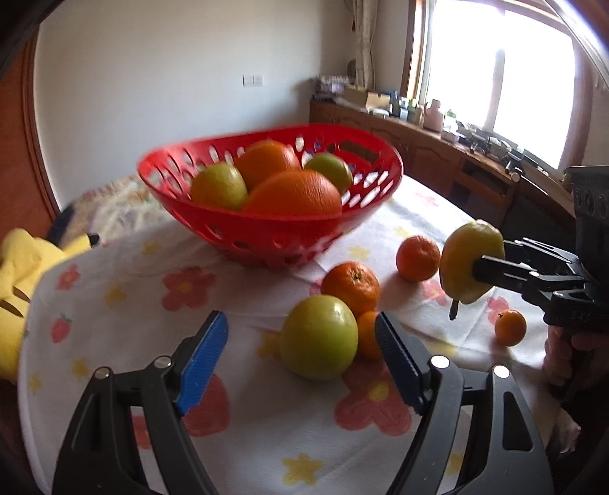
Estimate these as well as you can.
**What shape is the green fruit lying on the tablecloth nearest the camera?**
Round, like a ball

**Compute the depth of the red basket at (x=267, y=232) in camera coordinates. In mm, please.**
Depth: 129 millimetres.

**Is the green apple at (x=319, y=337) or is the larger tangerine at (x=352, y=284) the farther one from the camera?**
The larger tangerine is further.

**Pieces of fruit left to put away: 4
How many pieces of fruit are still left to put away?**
4 pieces of fruit

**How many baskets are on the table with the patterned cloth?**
There is one basket on the table.

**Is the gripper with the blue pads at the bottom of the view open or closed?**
Open

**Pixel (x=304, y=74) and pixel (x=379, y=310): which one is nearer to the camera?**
Pixel (x=379, y=310) is nearer.

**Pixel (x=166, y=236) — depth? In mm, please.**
The depth is 239 millimetres.

